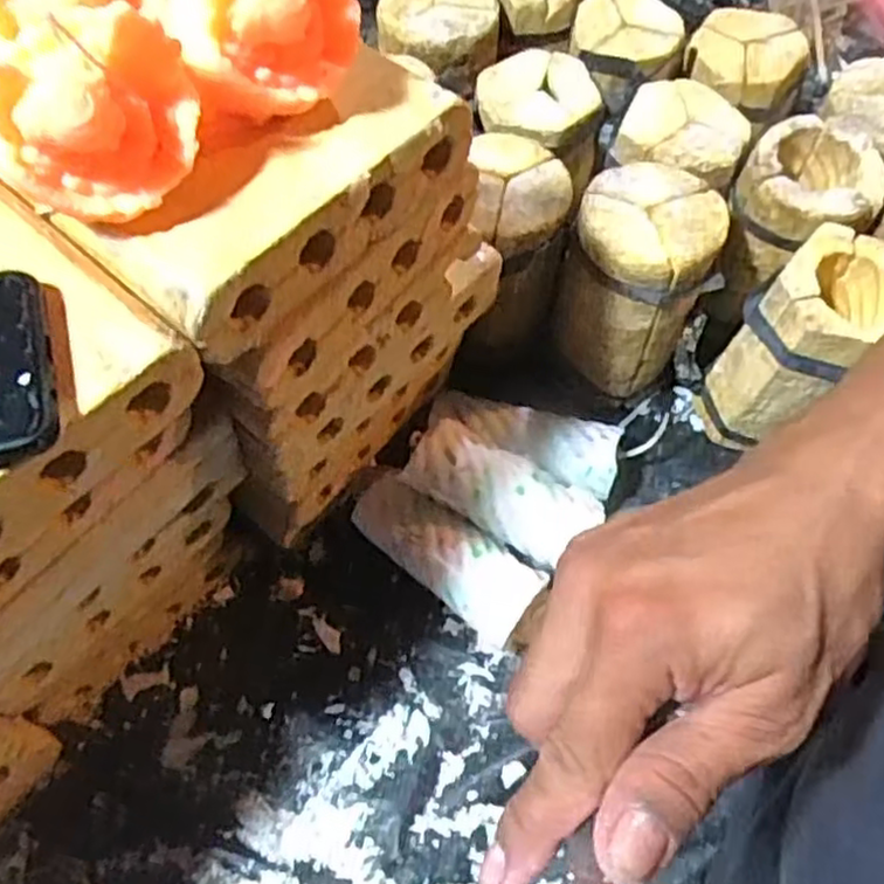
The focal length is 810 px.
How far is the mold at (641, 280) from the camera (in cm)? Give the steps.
Endpoints: (672, 166), (608, 397)
Actual size ≈ 16.8 cm
Size in the image = sqrt((672 - 608)^2 + (397 - 166)^2) = 240 px
Distance = focal length * actual size / size in the image = 810 * 16.8 / 240 = 56.7 cm
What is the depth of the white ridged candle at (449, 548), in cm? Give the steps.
Endpoints: (357, 498), (537, 625)
Actual size ≈ 15.1 cm
Size in the image = sqrt((537 - 357)^2 + (625 - 498)^2) = 220 px
Distance = focal length * actual size / size in the image = 810 * 15.1 / 220 = 55.6 cm
